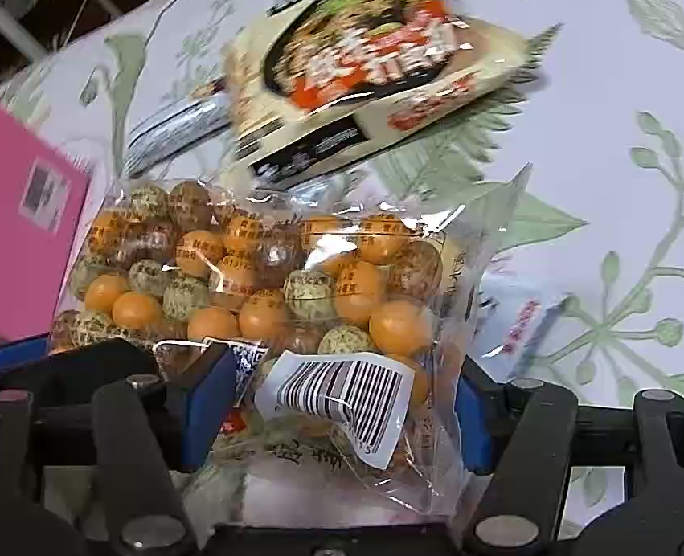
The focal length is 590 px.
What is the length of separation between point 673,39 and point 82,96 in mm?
509

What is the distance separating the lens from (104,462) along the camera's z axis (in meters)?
0.07

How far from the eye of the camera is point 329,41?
12.29 inches

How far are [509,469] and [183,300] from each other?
12.8 centimetres

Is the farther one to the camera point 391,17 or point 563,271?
point 391,17

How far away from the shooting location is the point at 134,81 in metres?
0.49

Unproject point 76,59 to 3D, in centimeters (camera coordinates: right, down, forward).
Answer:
(-30.0, -24.2, 59.6)

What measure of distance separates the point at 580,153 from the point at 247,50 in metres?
0.22

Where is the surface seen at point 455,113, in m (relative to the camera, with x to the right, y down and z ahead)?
(0.060, -0.086, 0.305)

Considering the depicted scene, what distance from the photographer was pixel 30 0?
1.58 m

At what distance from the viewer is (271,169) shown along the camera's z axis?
317 millimetres

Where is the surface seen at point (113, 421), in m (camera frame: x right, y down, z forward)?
(-0.035, 0.023, 0.086)

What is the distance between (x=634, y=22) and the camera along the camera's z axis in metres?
0.27

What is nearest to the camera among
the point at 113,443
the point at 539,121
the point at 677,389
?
the point at 113,443

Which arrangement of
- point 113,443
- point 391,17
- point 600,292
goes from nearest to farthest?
point 113,443 < point 600,292 < point 391,17

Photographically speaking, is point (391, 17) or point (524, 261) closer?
point (524, 261)

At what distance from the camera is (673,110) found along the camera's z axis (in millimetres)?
243

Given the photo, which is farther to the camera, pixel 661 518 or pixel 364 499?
pixel 364 499

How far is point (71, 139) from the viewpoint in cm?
49.7

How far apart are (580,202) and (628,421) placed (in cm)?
18.3

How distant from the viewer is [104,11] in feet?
4.58

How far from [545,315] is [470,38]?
14.4cm

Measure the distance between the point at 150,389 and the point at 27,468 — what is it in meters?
0.03
